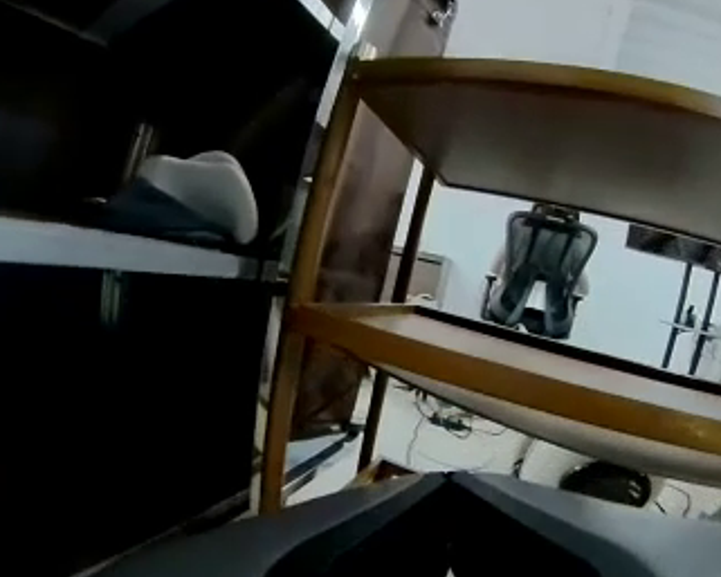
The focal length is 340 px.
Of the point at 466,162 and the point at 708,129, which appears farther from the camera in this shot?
the point at 466,162

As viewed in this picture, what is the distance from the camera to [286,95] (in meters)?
0.387

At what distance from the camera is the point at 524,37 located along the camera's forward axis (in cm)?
249.4

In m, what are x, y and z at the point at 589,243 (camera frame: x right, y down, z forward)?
(1.219, -0.267, 1.557)

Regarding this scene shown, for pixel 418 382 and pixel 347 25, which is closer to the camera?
pixel 418 382

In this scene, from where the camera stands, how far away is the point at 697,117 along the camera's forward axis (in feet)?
0.464

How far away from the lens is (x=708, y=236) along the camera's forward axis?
0.304 meters

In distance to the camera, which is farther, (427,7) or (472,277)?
(472,277)

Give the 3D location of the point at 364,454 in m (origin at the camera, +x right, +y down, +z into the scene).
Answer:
(0.000, 0.269, 0.517)

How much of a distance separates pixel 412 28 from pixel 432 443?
41.10 inches

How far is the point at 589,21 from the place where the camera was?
6.395 feet

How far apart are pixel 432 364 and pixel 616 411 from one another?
0.120 meters

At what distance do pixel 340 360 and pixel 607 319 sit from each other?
240.4 cm

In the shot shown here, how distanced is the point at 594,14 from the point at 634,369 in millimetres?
3078

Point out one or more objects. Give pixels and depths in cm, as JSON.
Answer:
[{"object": "slipper", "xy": [196, 189], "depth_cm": 37.9}]

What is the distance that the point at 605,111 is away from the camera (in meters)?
0.186

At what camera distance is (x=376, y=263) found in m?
0.599

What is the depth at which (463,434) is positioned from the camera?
104.3cm
